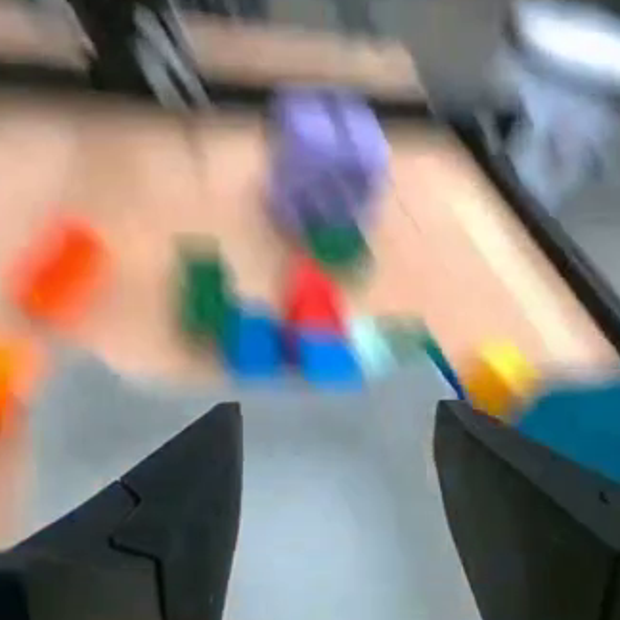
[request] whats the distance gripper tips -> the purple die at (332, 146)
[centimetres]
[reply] 37.2 centimeters.
